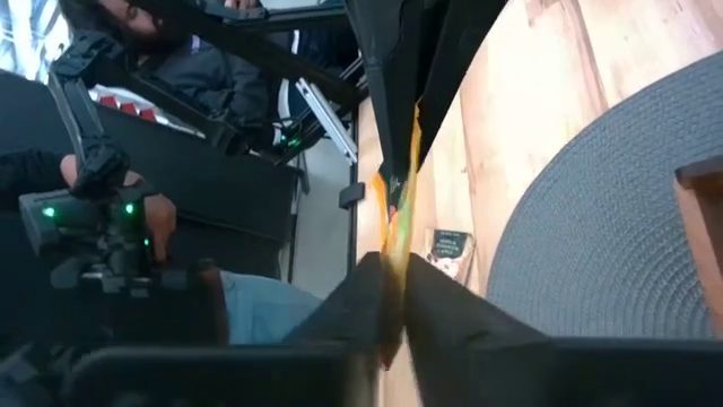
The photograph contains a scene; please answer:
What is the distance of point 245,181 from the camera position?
234.2cm

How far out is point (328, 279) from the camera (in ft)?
6.74

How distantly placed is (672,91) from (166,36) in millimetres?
1331

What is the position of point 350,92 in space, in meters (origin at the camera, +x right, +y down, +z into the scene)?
(-0.012, -0.186, 0.597)

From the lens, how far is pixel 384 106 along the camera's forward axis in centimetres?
10.8

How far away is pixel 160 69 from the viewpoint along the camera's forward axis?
1203 millimetres

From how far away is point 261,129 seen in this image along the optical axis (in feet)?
2.49

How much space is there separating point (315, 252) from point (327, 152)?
68.0 cm

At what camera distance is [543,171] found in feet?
1.04

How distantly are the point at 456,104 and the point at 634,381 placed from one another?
42.7 cm

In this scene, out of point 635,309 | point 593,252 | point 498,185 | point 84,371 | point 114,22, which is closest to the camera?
point 84,371

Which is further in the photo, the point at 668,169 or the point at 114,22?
the point at 114,22

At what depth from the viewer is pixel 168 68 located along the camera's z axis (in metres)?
1.20

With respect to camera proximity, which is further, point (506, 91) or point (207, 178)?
point (207, 178)

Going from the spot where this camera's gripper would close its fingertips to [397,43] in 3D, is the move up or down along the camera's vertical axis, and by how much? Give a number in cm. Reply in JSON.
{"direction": "up", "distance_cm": 6.3}

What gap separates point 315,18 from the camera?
0.46 meters

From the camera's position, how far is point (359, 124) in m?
0.59

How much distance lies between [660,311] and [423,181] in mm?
259

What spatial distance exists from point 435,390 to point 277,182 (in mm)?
2501

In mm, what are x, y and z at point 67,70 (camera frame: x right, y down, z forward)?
(-426, -198, 531)

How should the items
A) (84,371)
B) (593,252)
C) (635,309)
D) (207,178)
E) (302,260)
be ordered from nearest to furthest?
(84,371)
(635,309)
(593,252)
(207,178)
(302,260)

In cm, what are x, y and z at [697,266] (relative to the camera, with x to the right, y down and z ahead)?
(17.5, 3.1, 18.7)

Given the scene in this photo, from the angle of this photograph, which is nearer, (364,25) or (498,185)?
(364,25)

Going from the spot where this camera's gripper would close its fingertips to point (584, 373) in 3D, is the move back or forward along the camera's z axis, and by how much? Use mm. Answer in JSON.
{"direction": "back", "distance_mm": 73}

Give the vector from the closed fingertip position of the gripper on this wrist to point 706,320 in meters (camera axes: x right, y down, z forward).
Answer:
(0.194, 0.049, 0.104)

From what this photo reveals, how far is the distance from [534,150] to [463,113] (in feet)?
0.35

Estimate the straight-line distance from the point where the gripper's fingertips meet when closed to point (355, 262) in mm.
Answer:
409
